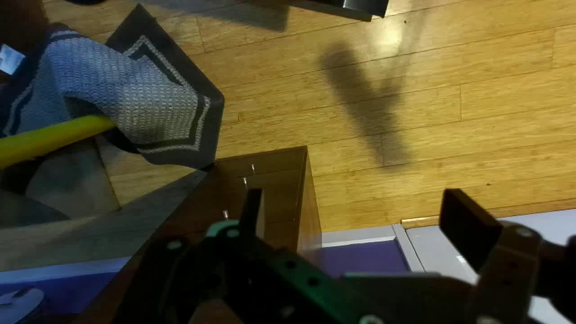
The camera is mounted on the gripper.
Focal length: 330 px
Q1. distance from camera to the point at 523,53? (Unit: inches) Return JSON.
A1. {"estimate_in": 44.6}

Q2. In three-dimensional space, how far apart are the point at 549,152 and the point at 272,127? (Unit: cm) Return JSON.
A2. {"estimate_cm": 106.3}

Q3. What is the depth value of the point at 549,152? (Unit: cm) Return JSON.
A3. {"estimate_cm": 124.4}

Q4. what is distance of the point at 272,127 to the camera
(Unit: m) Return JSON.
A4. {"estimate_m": 1.375}

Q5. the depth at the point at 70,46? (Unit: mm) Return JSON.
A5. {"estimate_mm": 1194}

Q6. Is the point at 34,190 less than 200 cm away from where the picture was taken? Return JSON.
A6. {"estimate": true}

